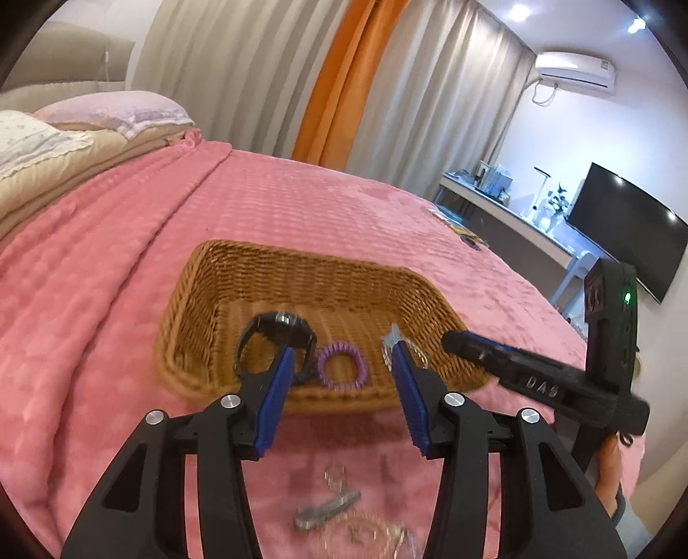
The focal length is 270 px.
From where the picture was taken, the surface at <445, 446> is about 64 mm away.
The surface at <308, 210> appears at a camera distance of 610 mm.
Taking depth into account, the surface at <540, 422> and the surface at <472, 92> are 2621 mm apart.
The distance from the camera to the surface at <248, 400> is 82 mm.
